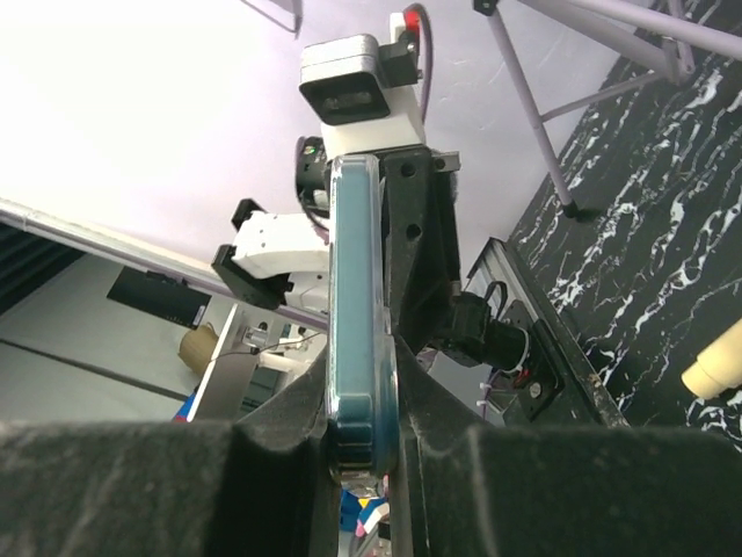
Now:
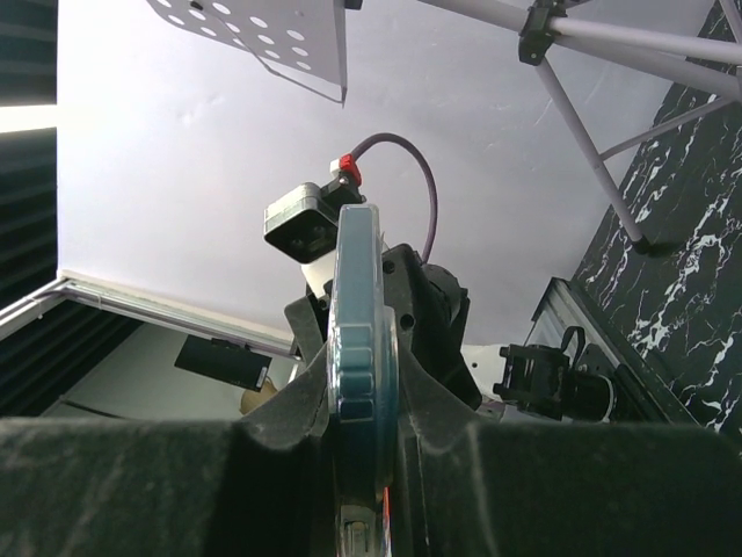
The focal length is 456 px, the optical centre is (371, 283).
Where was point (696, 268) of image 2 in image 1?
[612, 233]
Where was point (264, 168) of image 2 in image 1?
[212, 97]
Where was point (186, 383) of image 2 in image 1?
[122, 321]
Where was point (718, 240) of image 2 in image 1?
[634, 208]
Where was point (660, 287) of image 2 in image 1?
[581, 249]
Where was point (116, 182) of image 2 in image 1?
[46, 94]
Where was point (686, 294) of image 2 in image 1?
[602, 256]
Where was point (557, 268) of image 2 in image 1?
[495, 229]
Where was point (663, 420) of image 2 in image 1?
[567, 370]
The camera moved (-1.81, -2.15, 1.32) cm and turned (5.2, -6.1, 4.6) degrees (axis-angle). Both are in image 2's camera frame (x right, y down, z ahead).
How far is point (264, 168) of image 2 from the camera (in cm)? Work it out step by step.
In image 1: (212, 97)
Lens distortion: small
Without the rotation = (212, 97) rotated by (-5.2, 6.1, -4.6) degrees = (257, 159)
Parallax in y = 159 - 168 = -9 px, too small to triangulate
Estimated depth: about 80.3 cm
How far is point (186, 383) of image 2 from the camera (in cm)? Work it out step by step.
In image 1: (122, 321)
Lens distortion: small
Without the rotation = (122, 321) rotated by (-5.2, 6.1, -4.6) degrees = (184, 377)
Parallax in y = 377 - 383 = -6 px, too small to triangulate
Estimated depth: about 354.3 cm
